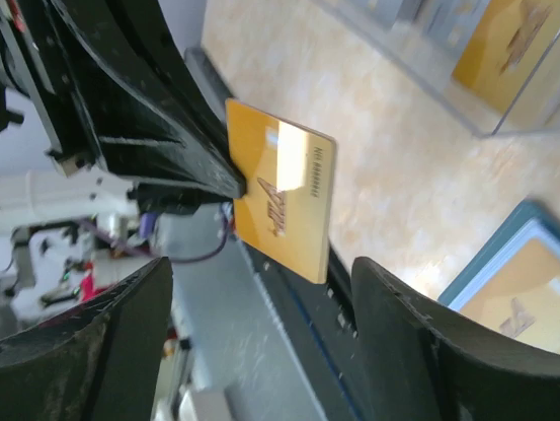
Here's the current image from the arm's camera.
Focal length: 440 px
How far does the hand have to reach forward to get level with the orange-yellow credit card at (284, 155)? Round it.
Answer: I'd say 5 centimetres.
